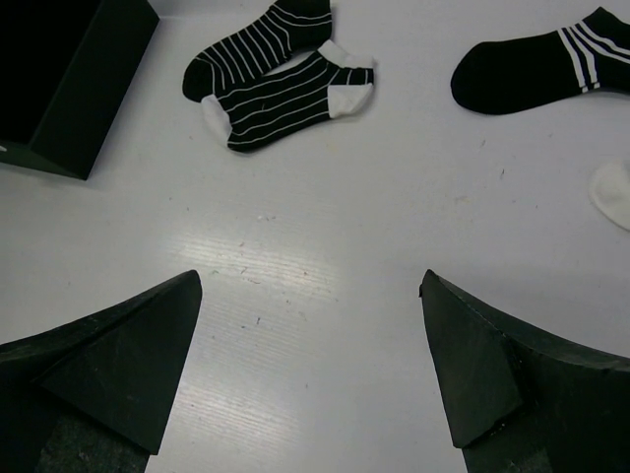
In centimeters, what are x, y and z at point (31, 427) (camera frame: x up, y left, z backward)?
(-3.3, 5.0, -6.6)

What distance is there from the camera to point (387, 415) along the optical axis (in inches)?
12.77

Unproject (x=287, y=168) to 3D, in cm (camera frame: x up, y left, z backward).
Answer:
(6.9, 3.7, -41.0)

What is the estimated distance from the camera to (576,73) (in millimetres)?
375

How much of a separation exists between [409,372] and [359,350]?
46 millimetres

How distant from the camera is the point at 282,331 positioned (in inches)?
14.20

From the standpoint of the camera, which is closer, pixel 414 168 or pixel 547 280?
pixel 547 280

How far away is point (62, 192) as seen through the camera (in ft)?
1.491

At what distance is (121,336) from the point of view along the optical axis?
92 millimetres

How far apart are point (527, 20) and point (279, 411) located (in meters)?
0.469

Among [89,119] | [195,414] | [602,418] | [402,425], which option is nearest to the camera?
[602,418]

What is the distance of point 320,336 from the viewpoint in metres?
0.353

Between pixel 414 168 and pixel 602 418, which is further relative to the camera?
pixel 414 168

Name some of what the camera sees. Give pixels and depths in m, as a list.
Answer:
- table (325, 227): 0.383 m
- black sock (536, 64): 0.386 m

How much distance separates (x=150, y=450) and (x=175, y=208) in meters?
0.343

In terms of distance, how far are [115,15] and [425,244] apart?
435 millimetres

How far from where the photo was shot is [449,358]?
0.384 feet

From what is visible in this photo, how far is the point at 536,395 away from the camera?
2.70 inches
